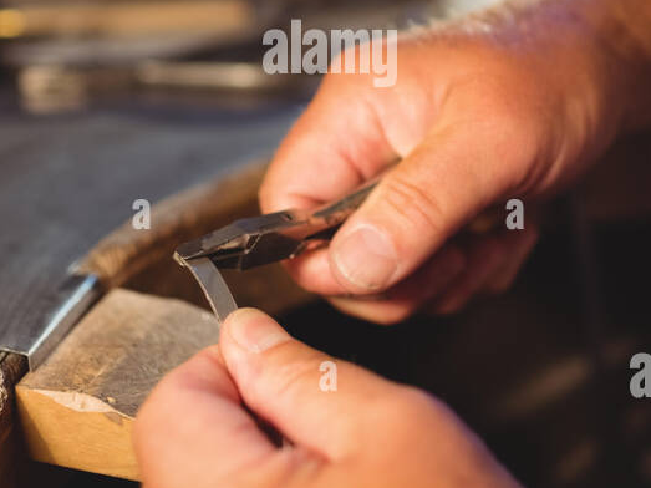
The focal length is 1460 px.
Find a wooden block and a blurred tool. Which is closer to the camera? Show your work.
Wooden block: pixel (107, 379), depth ≈ 42.8 cm
Blurred tool: pixel (152, 81), depth ≈ 64.0 cm
Depths: 42.8 < 64.0
Closer: wooden block
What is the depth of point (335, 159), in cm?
49.7
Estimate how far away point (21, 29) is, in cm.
66.6
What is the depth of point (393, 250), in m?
0.466
